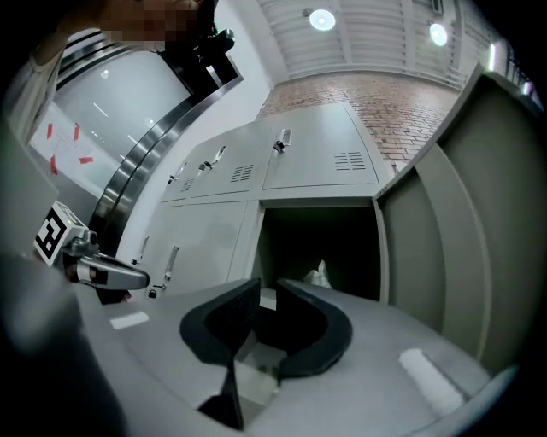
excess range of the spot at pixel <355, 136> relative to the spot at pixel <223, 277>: 1.8 inches
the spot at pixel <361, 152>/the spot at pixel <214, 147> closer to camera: the spot at pixel <361, 152>
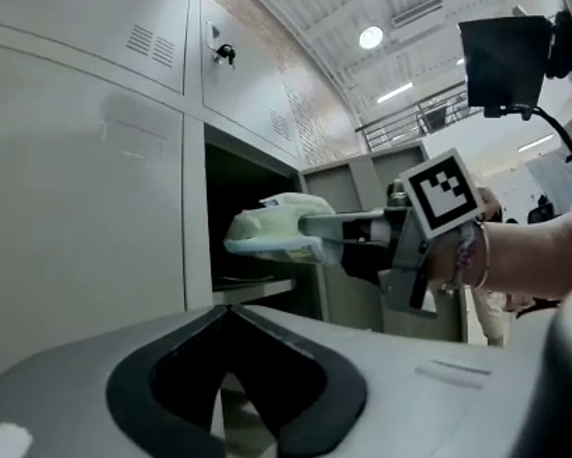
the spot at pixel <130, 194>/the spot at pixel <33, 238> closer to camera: the spot at pixel <33, 238>
